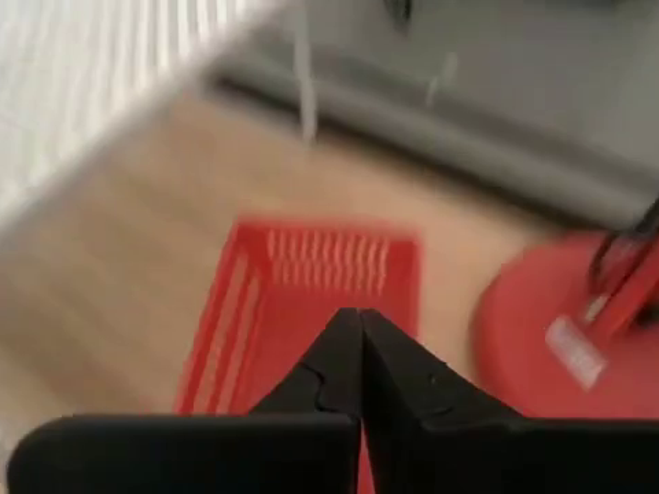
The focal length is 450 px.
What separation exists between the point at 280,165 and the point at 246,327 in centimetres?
14.2

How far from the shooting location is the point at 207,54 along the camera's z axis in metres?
0.228

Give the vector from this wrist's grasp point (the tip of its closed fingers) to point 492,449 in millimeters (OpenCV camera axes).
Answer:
(6, -2, -70)

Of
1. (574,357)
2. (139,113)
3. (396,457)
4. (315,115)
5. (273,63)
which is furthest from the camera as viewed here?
(273,63)

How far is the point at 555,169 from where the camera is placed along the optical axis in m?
0.327

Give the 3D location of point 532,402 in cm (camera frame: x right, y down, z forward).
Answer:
(10.5, 8.1, 23.0)

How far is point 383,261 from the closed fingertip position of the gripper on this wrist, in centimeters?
16.9

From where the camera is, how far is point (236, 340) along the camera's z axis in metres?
0.272

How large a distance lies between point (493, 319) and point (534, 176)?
126 millimetres

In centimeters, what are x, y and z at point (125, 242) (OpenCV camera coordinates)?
(-15.2, -0.4, 32.8)

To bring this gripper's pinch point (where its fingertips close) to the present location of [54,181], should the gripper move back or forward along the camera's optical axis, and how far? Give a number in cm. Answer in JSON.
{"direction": "forward", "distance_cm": 7.7}

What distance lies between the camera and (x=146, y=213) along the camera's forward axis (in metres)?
0.341

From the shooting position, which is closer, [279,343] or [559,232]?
[279,343]

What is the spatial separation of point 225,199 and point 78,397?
0.548ft

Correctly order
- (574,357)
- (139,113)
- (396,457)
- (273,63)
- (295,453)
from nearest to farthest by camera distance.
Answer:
1. (295,453)
2. (396,457)
3. (139,113)
4. (574,357)
5. (273,63)

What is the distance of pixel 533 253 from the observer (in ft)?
0.907

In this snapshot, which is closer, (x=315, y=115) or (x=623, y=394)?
(x=623, y=394)

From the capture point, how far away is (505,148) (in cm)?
34.5

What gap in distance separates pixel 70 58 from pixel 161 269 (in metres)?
0.145

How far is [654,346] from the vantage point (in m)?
0.237

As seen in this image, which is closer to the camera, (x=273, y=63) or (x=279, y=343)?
(x=279, y=343)

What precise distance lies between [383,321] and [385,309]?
0.636 ft

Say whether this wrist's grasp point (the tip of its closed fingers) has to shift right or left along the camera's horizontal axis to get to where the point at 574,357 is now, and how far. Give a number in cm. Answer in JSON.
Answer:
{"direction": "right", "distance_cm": 12.3}

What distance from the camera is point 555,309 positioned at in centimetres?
25.4

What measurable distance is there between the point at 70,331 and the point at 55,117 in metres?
0.156

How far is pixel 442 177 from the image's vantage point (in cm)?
34.3

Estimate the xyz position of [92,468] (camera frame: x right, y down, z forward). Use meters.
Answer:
(-0.019, 0.017, 0.034)
